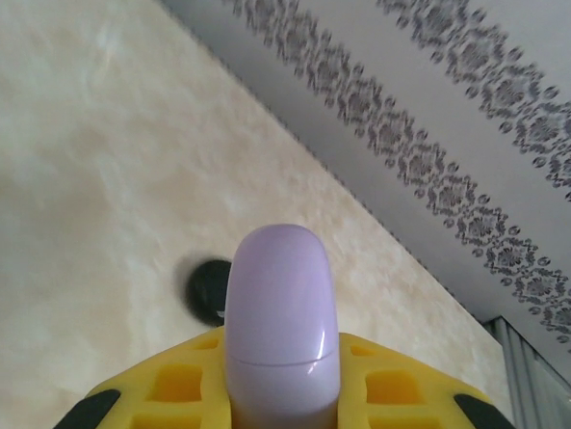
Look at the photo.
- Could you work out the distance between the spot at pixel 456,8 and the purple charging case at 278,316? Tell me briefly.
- Roughly 19.0 inches.
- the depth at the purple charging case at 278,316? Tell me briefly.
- The depth is 2.4 inches.
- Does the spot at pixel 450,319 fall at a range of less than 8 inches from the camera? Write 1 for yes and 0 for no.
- 0
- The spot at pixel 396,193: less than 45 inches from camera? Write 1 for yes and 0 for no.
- 1
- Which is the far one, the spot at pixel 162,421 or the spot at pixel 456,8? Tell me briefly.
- the spot at pixel 456,8
